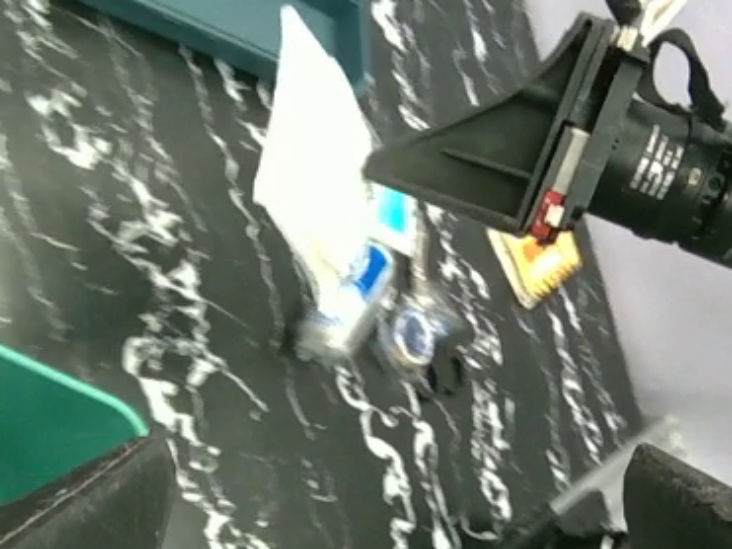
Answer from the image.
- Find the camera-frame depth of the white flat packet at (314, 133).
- Maybe 32.7cm.
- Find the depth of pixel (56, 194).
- Maybe 39.8cm.
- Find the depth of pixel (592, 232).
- Maybe 80.1cm.
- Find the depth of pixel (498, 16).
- Maybe 75.9cm.
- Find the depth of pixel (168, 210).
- Maybe 44.1cm.
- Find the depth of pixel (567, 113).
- Maybe 34.5cm.
